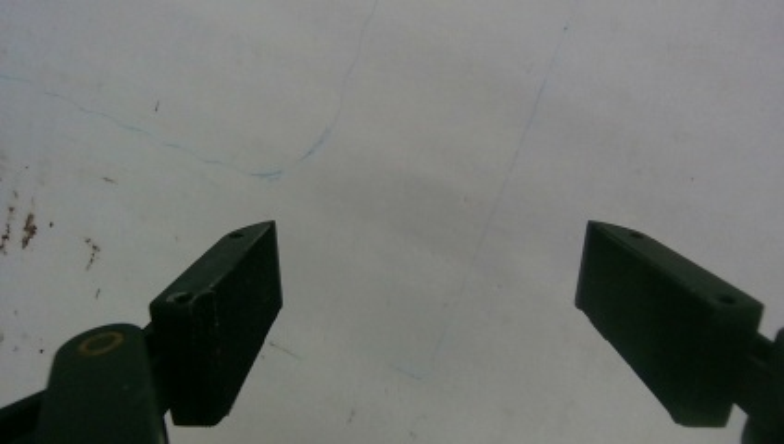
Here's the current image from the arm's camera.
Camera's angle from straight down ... 9 deg
